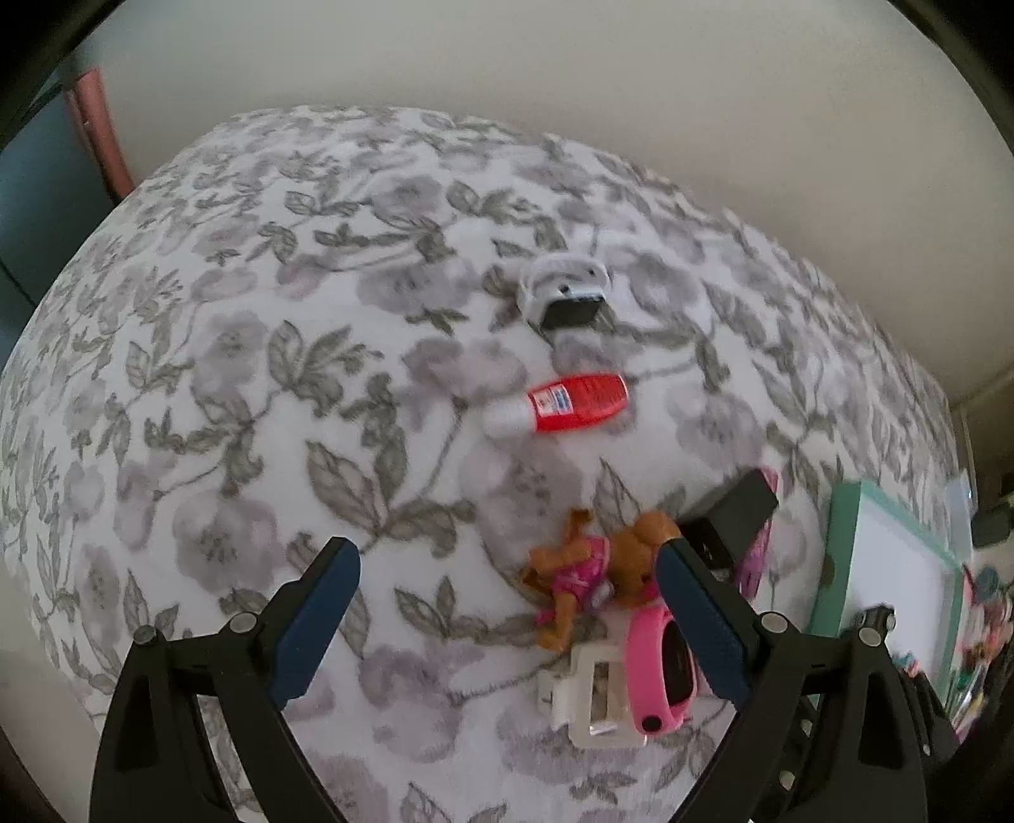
Using a depth slice that isolates whichever of the pink watch and the red bottle @ (575, 401) is nearer, would the slice contain the red bottle @ (575, 401)?
Options: yes | no
no
If a fog effect that thickens with distance were added to this image, which of the red bottle @ (575, 401) or the pink watch would look more washed out?
Options: the pink watch | the red bottle
the red bottle
Which way should I slide the picture under the crop box to centre the pink watch, right or left?
Options: left | right
left
Cropping in from just one edge, from which edge, bottom or top, would the red bottle @ (575, 401) survive longer than the pink watch?
Options: top | bottom
bottom
Which of the pink watch or the white smartwatch leaves more empty space between itself and the bottom of the image?
Options: the pink watch | the white smartwatch
the white smartwatch
Which vertical rule-of-thirds line is the pink watch farther from: left or right?
Options: left | right
left
